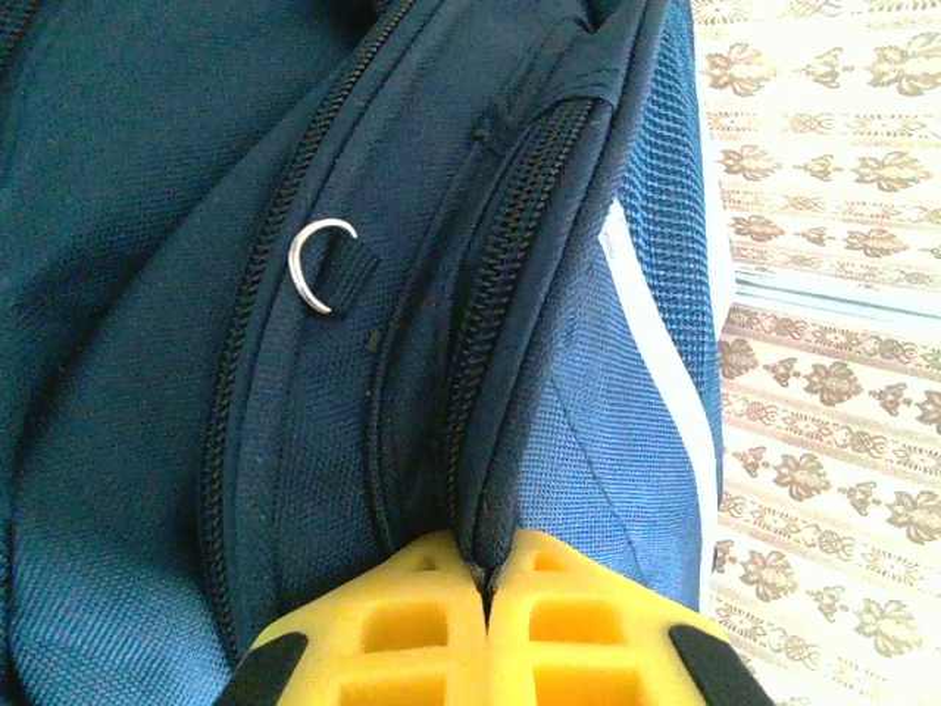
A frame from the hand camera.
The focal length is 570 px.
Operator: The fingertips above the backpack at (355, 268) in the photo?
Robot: no
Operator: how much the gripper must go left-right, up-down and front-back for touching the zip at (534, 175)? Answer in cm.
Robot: 0.7cm right, 5.9cm up, 1.5cm forward
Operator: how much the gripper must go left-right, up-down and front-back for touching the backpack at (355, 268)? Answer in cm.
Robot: 2.1cm left, 4.5cm up, 1.7cm forward
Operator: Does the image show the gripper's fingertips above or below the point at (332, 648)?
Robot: above
